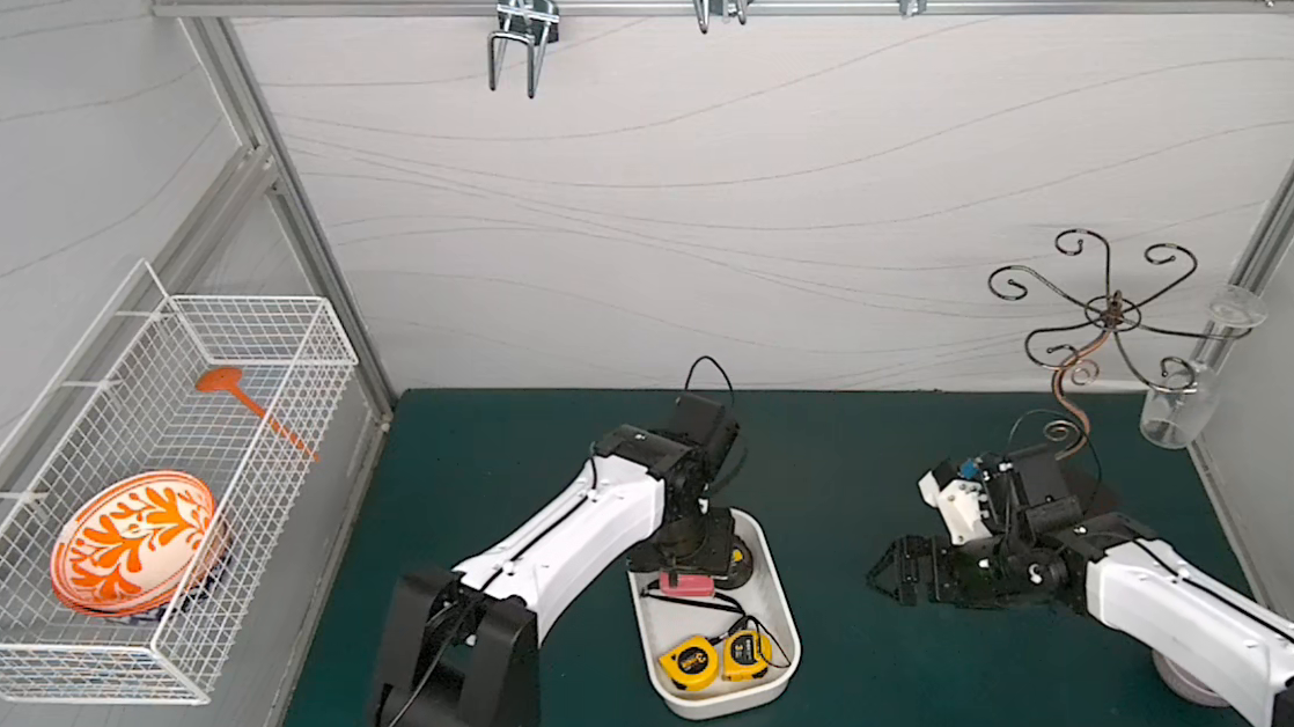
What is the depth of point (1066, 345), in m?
0.827
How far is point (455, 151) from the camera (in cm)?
97.3
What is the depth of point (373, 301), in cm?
112.7
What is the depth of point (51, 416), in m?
0.664
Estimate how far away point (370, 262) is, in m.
1.087
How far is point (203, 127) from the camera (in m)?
0.874
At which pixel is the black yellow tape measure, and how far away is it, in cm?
(747, 653), 94.1 cm
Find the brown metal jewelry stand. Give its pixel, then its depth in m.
(1070, 343), 0.827 m
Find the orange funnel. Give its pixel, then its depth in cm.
(215, 380), 79.6 cm
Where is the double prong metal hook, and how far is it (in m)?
(529, 14), 0.797 m
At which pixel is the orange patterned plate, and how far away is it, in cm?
(141, 545), 65.0 cm
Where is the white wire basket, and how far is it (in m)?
(122, 550), 0.643 m
